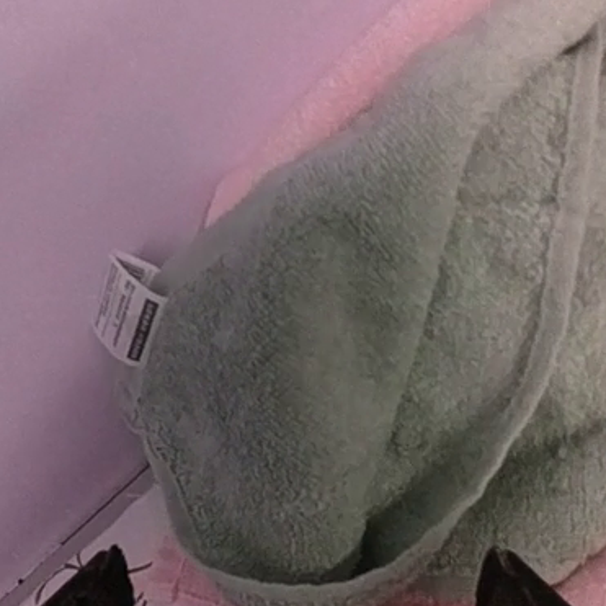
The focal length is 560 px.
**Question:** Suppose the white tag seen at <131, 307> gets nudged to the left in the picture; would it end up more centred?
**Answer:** no

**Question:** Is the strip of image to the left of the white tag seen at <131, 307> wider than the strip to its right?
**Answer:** no

